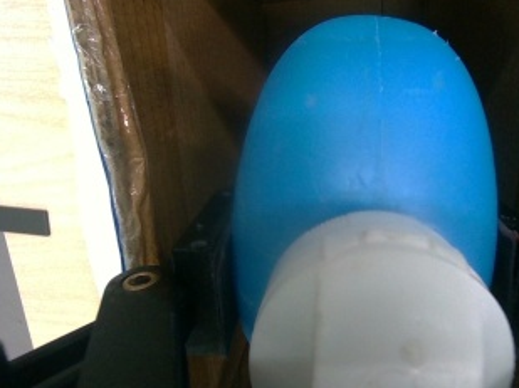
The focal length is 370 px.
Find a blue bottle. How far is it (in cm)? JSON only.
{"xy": [366, 140], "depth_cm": 7.2}
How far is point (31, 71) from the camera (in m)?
0.25
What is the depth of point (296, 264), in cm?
6.2
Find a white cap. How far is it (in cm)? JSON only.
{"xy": [382, 316], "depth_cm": 5.4}
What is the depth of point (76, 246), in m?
0.29
